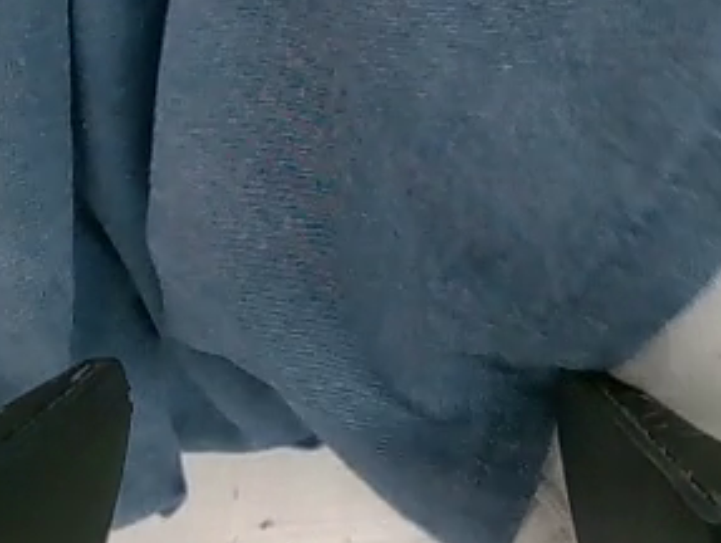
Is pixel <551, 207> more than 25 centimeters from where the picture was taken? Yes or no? no
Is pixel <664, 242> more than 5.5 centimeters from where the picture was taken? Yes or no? yes
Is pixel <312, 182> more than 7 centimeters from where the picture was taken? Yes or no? yes
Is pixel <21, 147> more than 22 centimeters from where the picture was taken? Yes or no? no
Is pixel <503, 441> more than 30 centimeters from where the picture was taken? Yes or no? no
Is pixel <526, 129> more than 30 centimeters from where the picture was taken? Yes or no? no
